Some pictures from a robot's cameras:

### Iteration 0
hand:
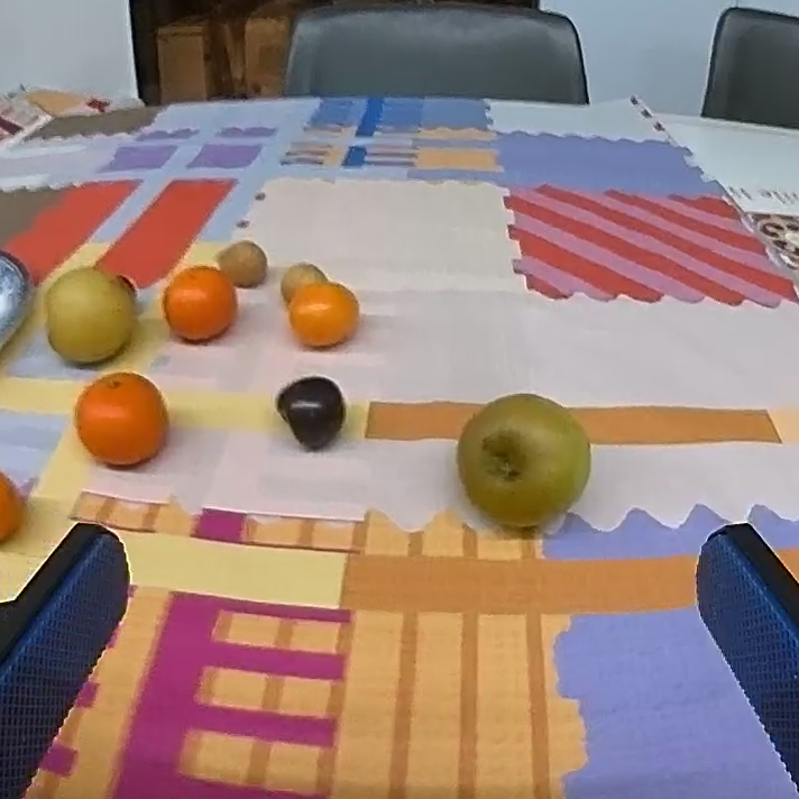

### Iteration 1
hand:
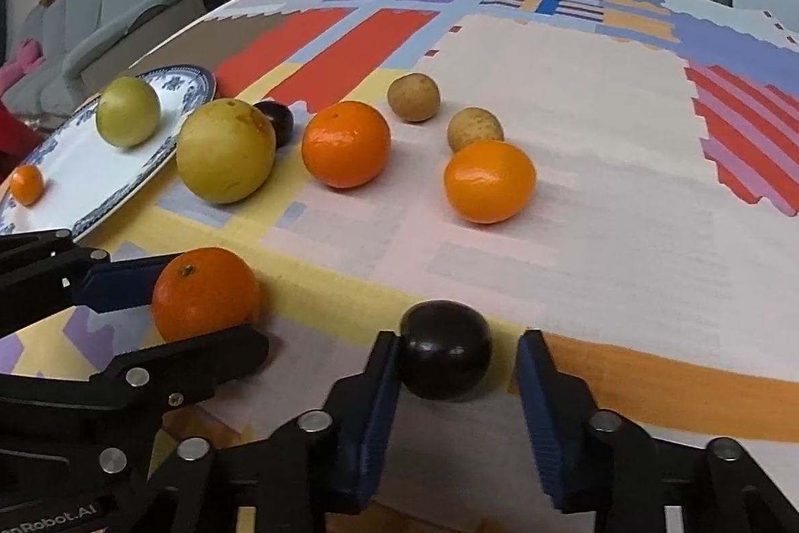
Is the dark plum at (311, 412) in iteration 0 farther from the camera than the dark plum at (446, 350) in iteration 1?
yes
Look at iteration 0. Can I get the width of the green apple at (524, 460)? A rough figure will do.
48 millimetres
